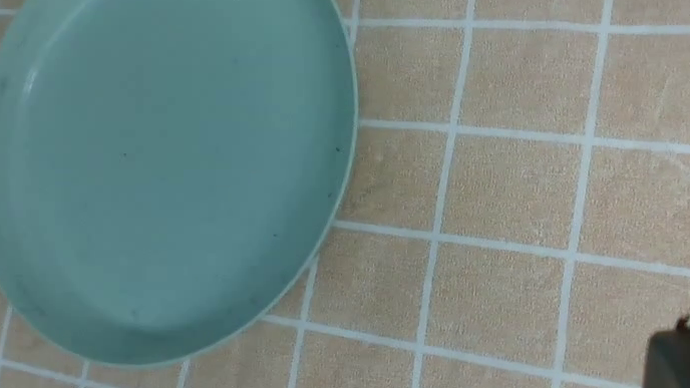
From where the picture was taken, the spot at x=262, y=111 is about 374 mm away.
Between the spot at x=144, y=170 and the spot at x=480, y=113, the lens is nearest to the spot at x=480, y=113.
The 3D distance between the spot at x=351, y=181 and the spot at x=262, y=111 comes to 51 mm.
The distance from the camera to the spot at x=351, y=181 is 354 mm.
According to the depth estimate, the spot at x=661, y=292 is 302 mm from the camera.
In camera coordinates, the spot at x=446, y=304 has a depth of 330 mm.
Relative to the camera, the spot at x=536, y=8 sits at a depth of 336 mm.
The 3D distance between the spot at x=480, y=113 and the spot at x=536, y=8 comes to 44 mm.
